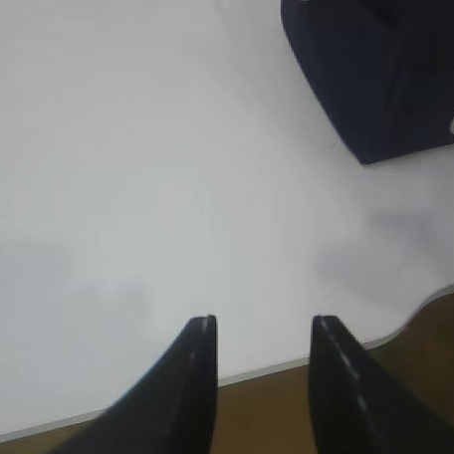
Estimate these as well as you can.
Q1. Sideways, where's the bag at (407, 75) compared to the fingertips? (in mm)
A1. right: 97 mm

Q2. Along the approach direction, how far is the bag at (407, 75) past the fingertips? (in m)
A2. 0.241 m

